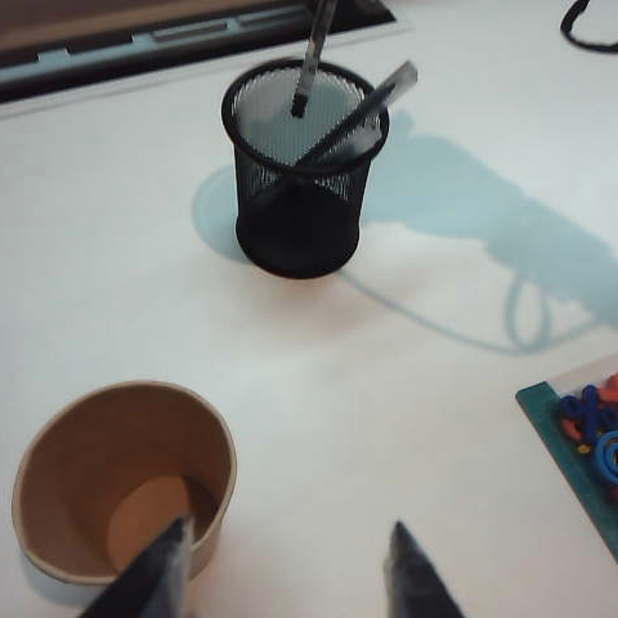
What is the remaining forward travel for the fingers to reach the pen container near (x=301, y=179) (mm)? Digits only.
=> 230
